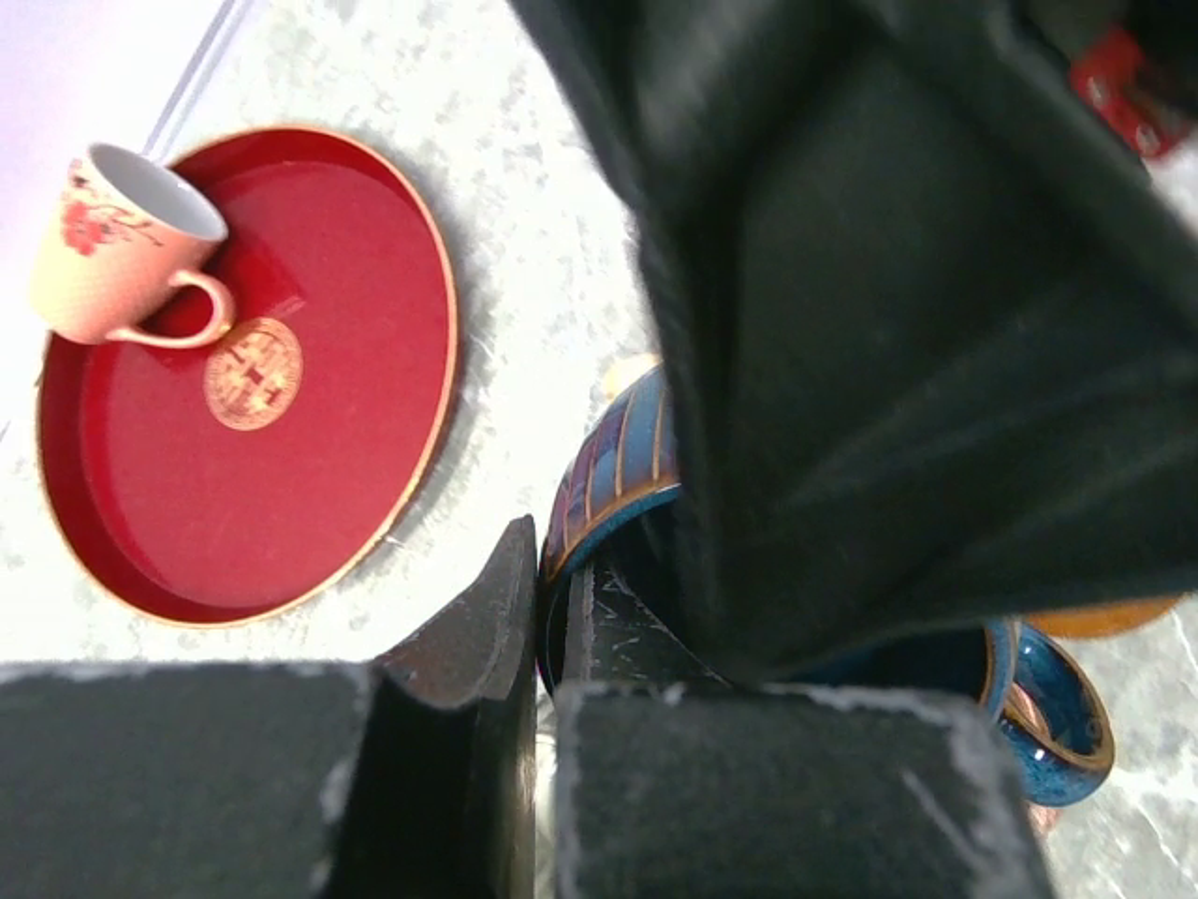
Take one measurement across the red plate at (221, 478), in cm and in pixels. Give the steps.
Actual size ≈ 29.7 cm
Opposite edges: (107, 589), (403, 179)
Apparent size = √((403 - 107)² + (589 - 179)²) = 506 px
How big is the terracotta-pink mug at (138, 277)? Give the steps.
Actual size ≈ 10.8 cm
Opposite edges: (118, 340), (173, 175)
Apparent size = √((173 - 118)² + (340 - 175)²) = 174 px
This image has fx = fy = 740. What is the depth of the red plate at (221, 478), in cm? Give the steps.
Distance from the camera = focal length × actual size / apparent size = 740 × 29.7 / 506 = 43.4 cm
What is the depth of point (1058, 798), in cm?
12.4
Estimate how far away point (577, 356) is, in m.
0.39
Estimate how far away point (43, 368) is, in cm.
47.0
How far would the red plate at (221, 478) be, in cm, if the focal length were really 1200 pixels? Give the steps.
Distance from the camera = focal length × actual size / apparent size = 1200 × 29.7 / 506 = 70.4 cm
